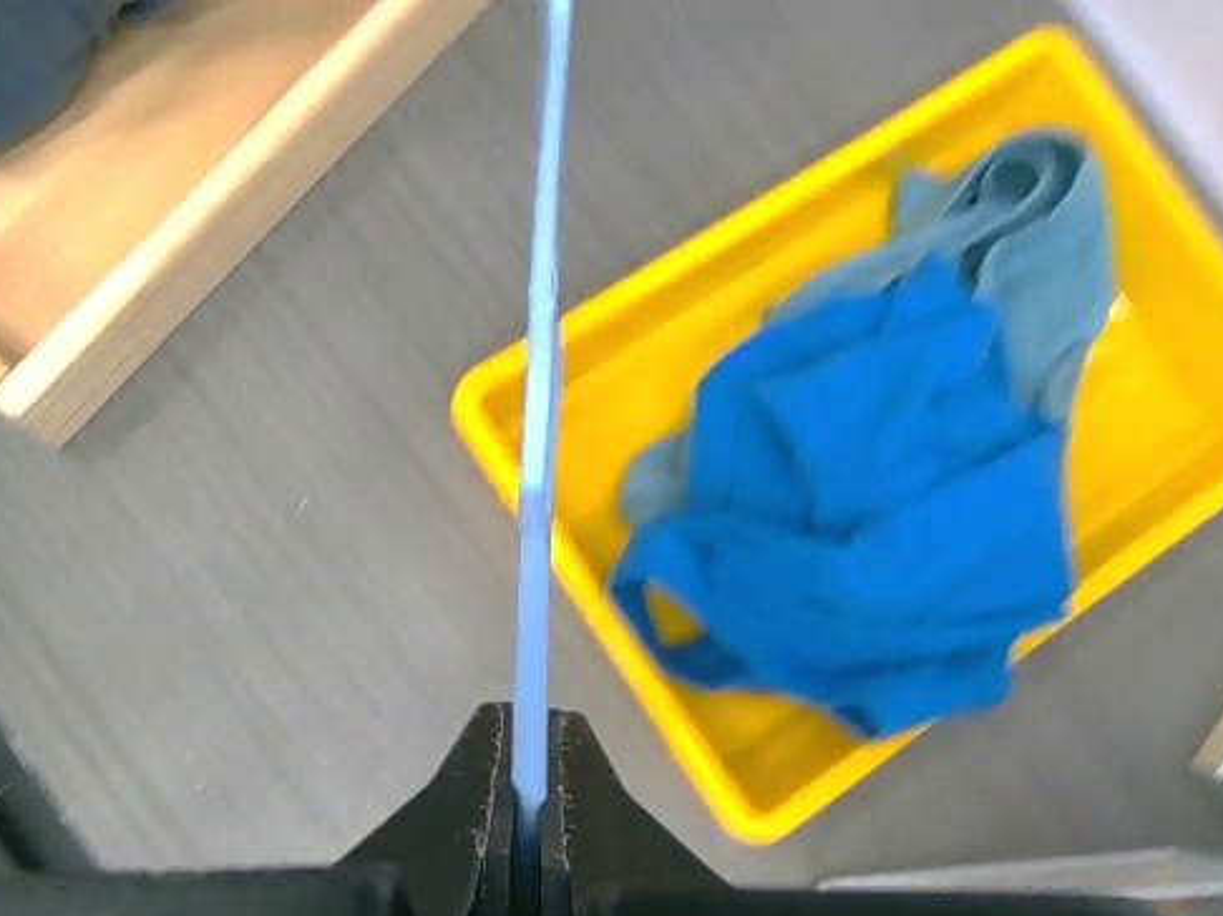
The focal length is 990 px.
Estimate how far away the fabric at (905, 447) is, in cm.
42.3
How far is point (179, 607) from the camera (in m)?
0.47
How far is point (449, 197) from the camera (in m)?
0.51
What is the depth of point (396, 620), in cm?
48.4
